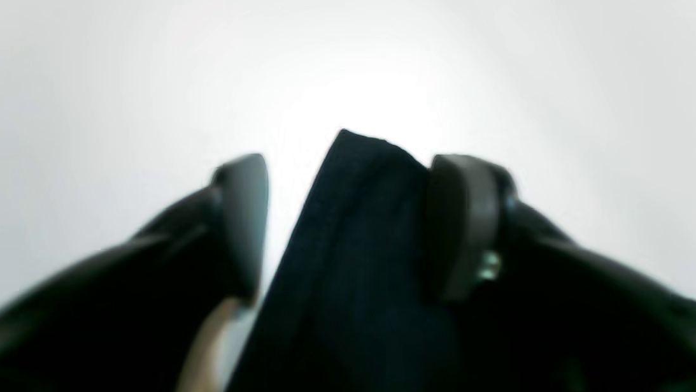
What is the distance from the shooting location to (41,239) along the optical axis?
0.115m

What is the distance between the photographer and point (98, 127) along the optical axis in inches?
4.85

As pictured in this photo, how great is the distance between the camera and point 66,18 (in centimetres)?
13.2

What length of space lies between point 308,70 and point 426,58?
0.151 feet

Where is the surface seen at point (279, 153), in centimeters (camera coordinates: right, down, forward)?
(-2.4, -1.5, 12.3)

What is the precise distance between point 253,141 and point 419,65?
2.74 inches

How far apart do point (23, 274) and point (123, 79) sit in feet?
0.242

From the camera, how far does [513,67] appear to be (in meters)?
0.136

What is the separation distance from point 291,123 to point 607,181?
0.393 feet

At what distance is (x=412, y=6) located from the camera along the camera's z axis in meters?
0.139

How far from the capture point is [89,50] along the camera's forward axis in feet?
0.424

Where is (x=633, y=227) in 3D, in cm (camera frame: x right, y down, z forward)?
(10.5, 1.2, 12.4)

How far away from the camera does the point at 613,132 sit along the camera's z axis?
132mm

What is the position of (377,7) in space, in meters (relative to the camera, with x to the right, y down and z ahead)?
(0.012, -0.075, 0.138)

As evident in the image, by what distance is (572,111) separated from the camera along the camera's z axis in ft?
0.436

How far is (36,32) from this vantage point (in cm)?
13.0

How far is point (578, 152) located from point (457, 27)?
0.221 feet

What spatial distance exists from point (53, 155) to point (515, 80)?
6.75 inches
